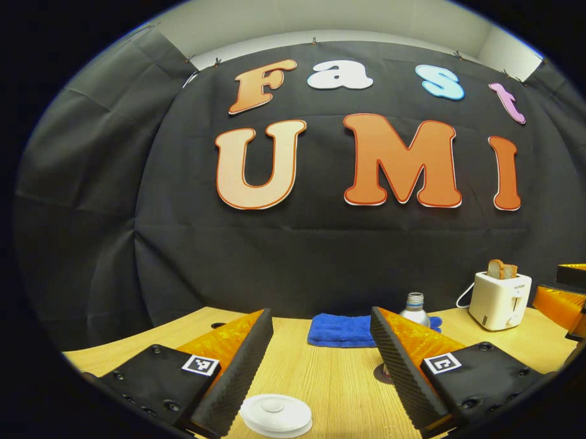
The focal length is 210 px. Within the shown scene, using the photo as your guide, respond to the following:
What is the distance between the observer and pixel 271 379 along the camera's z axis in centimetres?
27.1

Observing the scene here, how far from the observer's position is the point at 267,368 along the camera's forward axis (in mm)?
313

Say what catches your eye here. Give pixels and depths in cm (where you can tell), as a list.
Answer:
- blue towel [341,329]: 45.2 cm
- silver water bottle [416,307]
- white toaster [500,299]
- dark coaster [381,375]: 25.0 cm
- white teacup [276,414]

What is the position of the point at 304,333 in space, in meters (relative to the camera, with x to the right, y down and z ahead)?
(0.023, 0.360, 0.490)

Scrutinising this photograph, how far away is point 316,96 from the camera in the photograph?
23.02 inches

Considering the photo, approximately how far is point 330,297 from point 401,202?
0.378 metres

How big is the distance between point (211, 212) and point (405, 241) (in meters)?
0.605

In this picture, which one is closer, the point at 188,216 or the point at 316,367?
the point at 316,367

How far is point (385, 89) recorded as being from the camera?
0.525 m

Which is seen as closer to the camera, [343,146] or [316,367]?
[316,367]

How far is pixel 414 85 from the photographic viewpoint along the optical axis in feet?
1.627

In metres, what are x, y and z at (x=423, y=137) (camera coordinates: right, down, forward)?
(0.384, -0.288, 0.484)

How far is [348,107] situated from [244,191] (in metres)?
0.453

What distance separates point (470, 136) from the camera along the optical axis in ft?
1.471

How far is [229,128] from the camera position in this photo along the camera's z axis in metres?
0.646

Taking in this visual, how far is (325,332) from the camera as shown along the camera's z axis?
0.443 m

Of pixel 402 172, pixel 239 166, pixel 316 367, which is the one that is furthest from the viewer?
pixel 239 166

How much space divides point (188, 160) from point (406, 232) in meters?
0.775
